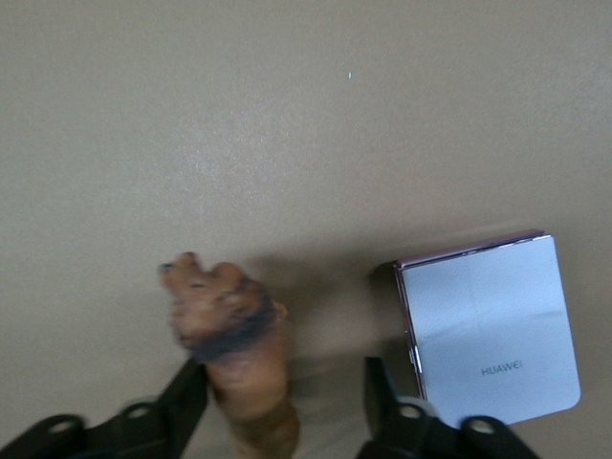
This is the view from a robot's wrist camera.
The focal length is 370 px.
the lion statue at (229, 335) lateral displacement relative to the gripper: left: 1.6 cm
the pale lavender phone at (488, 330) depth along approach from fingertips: 0.7 cm
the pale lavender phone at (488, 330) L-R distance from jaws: right: 9.3 cm
